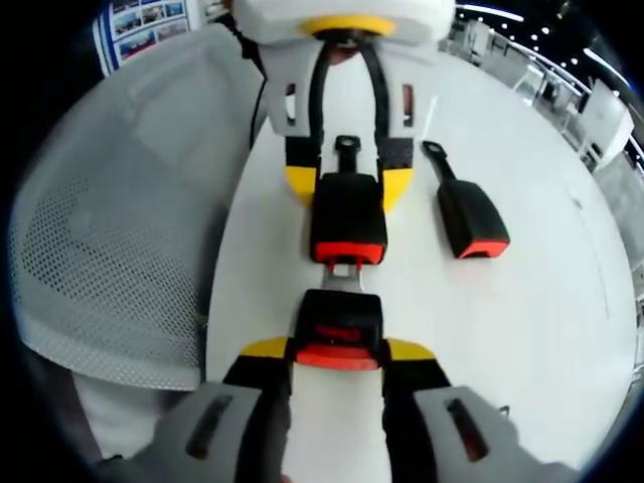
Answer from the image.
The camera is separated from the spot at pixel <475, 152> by two hundred twenty-six millimetres.
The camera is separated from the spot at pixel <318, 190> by one hundred fifty-four millimetres.
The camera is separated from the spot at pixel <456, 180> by one hundred sixty-six millimetres.
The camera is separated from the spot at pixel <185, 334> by one hundred twenty-four millimetres.
